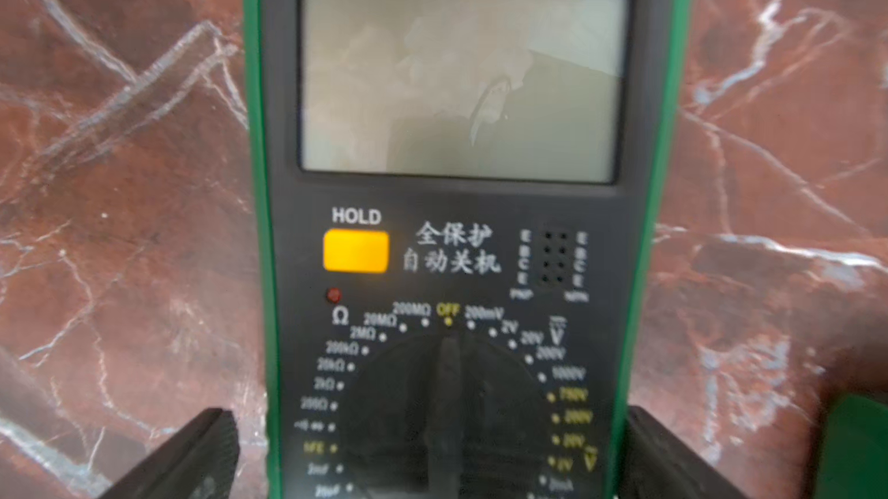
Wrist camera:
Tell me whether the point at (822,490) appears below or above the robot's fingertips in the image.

below

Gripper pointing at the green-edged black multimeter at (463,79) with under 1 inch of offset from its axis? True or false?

false

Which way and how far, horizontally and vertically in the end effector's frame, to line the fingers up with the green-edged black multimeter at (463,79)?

right 0.8 centimeters and up 7.5 centimeters

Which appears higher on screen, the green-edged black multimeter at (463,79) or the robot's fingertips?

the green-edged black multimeter at (463,79)

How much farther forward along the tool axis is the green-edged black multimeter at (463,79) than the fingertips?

1.5 centimeters

